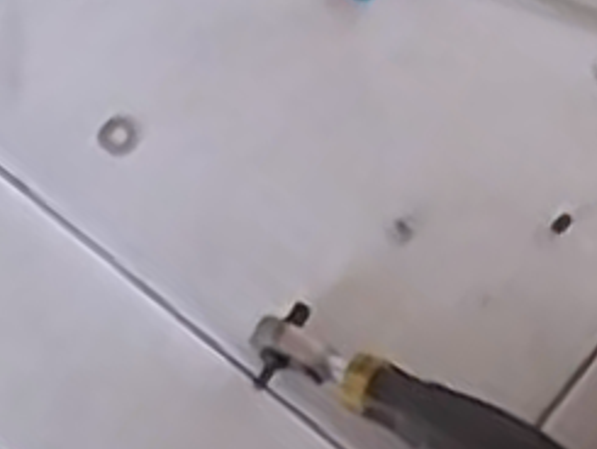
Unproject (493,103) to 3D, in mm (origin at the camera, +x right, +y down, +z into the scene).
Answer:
(75, -47, 630)

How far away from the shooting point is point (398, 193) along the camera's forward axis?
618 mm

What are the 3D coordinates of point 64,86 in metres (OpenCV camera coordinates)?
(-0.090, -0.053, 0.637)

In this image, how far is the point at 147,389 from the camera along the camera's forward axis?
59.0 cm

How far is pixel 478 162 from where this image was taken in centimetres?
62.3

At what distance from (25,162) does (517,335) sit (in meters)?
0.197

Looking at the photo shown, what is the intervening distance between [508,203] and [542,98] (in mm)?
46

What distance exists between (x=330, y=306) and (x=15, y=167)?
13.1 centimetres

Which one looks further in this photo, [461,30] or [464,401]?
[461,30]

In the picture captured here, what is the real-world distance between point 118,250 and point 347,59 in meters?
0.115

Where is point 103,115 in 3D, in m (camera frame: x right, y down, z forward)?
(-0.075, -0.042, 0.632)

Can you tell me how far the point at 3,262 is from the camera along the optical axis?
0.608 metres

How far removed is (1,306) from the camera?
0.601 meters

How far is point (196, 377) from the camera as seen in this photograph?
23.29 inches

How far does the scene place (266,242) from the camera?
0.612 meters

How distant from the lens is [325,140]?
0.625 meters

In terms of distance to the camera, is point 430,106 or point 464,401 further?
point 430,106

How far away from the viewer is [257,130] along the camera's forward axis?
0.628 meters

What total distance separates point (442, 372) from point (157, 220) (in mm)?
120
